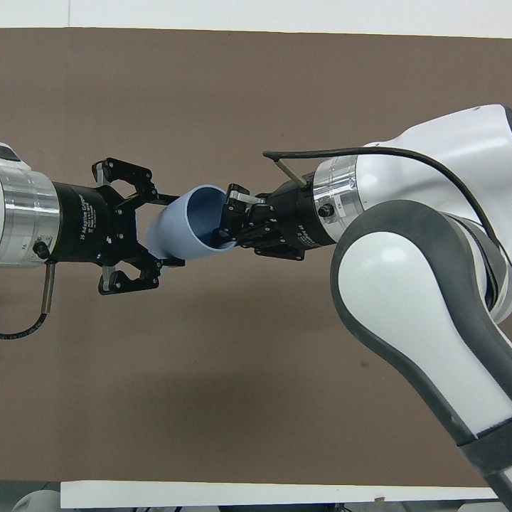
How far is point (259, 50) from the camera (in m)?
0.883
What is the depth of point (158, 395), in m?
0.836
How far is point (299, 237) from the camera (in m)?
0.481
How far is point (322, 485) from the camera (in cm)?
81.9
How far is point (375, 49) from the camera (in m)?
0.885
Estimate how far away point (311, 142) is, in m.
0.873
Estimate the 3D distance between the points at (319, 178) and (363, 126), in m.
0.477
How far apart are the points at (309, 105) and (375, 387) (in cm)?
51.3
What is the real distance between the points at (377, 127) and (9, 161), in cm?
62.7
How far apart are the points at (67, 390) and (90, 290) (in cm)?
17.2
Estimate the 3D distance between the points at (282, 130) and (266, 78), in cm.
10.1
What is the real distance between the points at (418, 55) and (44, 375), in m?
0.869
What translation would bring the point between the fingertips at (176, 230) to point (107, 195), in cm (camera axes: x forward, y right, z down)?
-8.6, -5.3, -3.2
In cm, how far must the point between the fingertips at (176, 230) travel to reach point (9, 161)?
19.8
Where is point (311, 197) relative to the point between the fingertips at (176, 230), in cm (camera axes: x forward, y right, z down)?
-13.0, 15.3, -2.4
